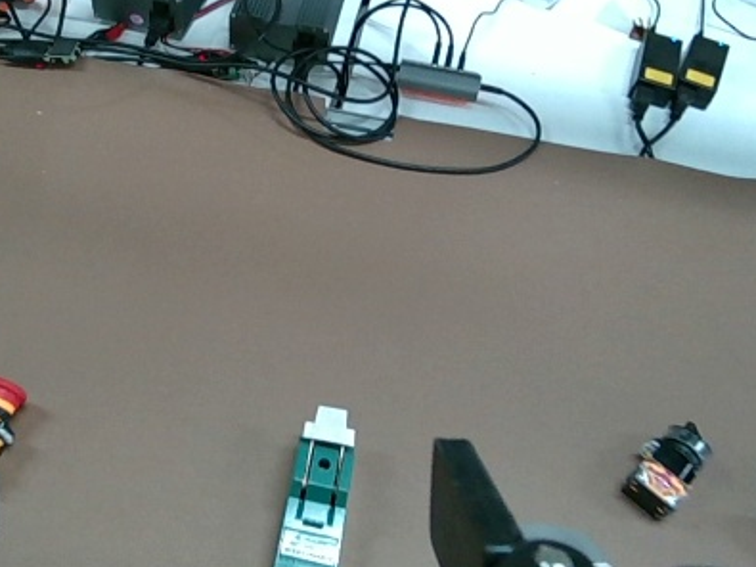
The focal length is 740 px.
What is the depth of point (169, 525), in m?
0.546
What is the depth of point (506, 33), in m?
0.970
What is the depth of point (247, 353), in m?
0.641
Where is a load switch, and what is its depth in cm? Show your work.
Pixel: (312, 531)
Edges: (283, 508), (345, 519)
Span in pixels = √((345 - 283)² + (519 - 508)²) = 63 px
True span ≈ 4.4 cm
Distance from the camera = focal length × true span / span in pixels = 740 × 4.4 / 63 = 51.7 cm
